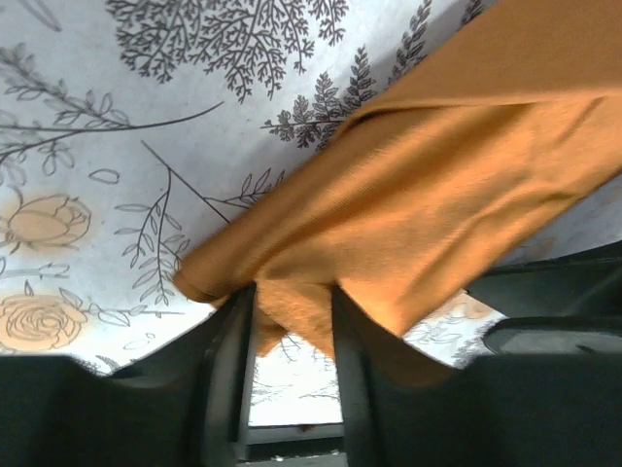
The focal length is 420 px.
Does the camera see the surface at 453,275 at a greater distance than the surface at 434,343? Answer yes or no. No.
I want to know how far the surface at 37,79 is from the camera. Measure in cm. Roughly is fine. 9 centimeters.
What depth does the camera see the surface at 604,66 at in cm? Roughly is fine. 13 centimeters.
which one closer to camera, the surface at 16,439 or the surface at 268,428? The surface at 16,439.
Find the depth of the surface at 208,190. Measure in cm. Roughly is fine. 12 centimeters.
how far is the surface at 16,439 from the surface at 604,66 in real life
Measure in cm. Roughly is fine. 16 centimeters.
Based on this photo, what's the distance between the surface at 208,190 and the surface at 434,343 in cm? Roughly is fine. 18 centimeters.
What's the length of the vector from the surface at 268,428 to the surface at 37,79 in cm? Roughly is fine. 21 centimeters.
